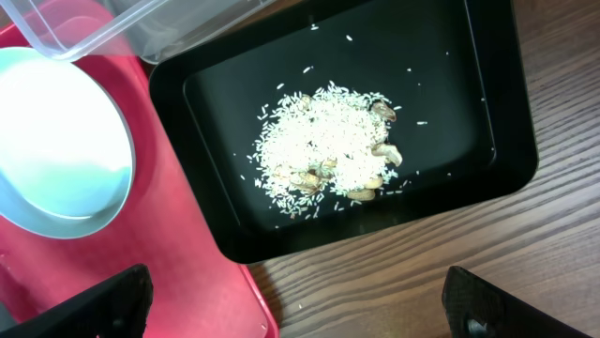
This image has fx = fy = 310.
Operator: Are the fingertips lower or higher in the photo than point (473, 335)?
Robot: Higher.
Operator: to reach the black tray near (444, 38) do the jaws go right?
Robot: Yes.
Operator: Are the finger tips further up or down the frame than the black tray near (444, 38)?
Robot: Down.
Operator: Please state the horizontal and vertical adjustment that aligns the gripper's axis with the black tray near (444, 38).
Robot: Right by 4.6 in, up by 2.6 in.
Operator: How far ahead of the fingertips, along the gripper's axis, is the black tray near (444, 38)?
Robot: 7.7 in.
